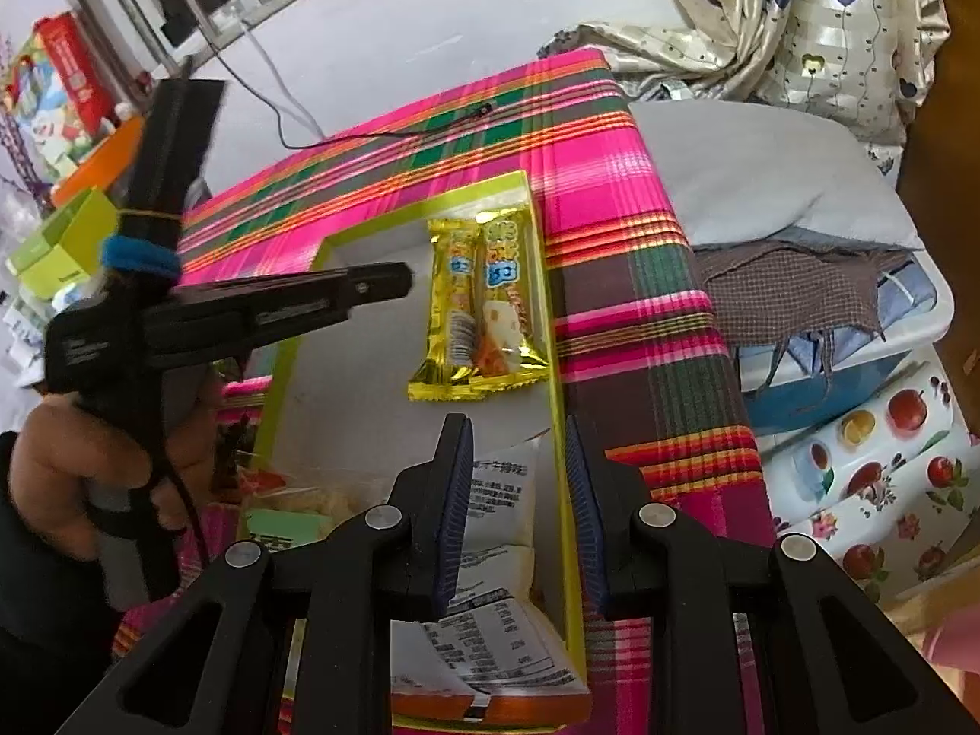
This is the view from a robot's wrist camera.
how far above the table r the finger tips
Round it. approximately 7 centimetres
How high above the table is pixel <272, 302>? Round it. approximately 11 centimetres
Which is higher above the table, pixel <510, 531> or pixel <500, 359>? pixel <510, 531>
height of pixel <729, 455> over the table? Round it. approximately 0 centimetres
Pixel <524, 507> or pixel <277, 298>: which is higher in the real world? pixel <277, 298>
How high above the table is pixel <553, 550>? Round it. approximately 3 centimetres
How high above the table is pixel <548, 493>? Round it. approximately 3 centimetres
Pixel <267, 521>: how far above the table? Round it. approximately 6 centimetres
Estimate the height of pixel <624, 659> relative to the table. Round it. approximately 0 centimetres
